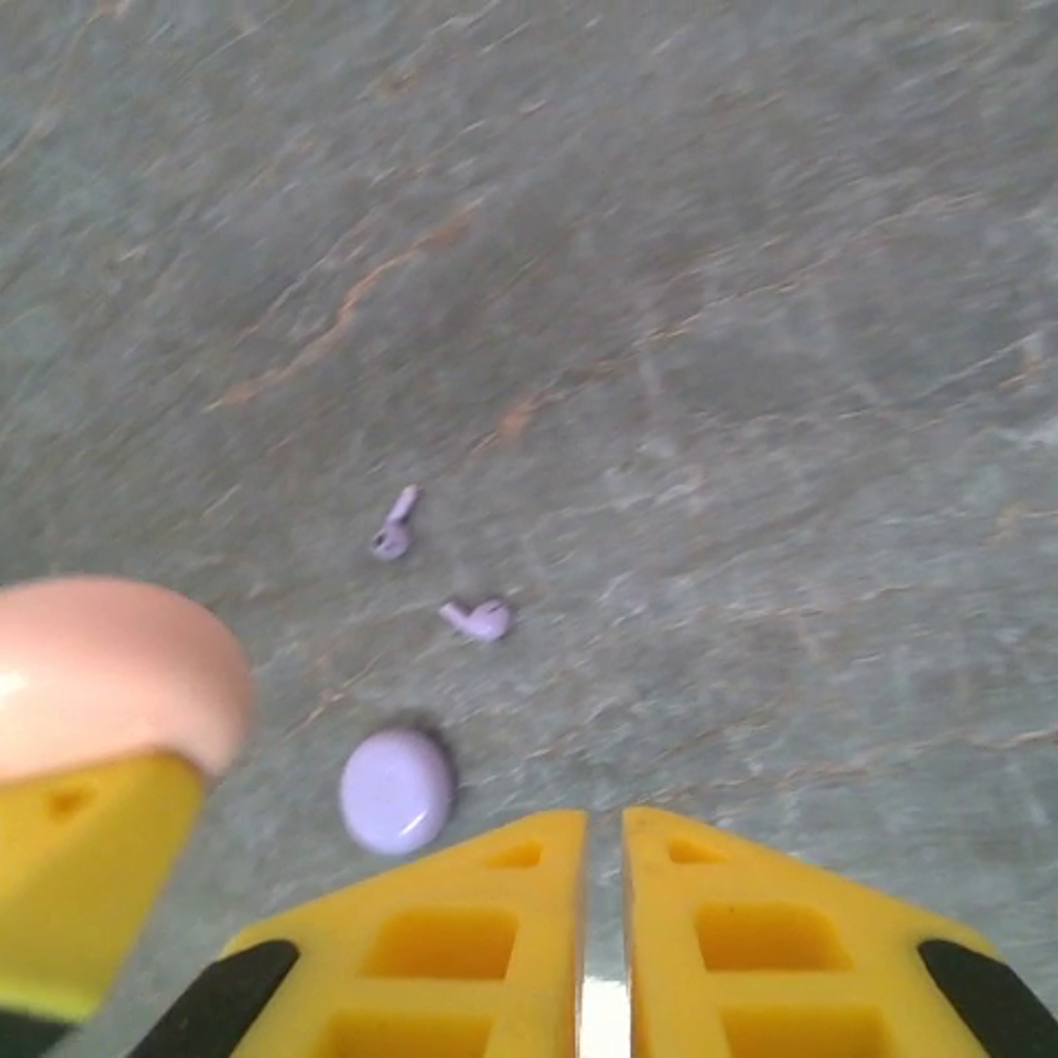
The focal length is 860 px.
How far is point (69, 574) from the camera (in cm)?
47.3
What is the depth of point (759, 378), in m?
0.321
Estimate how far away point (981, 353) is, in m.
0.289
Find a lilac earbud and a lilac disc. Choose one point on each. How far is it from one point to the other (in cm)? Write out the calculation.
Lilac earbud: pixel (488, 622), depth ≈ 34.5 cm
Lilac disc: pixel (400, 783), depth ≈ 34.3 cm
Difference across the image ≈ 7.3 cm
Depth difference = 34.5 - 34.3 = 0.2 cm
Distance = sqrt(difference across the image^2 + depth difference^2) = sqrt(7.3^2 + 0.2^2) = 7.3 cm
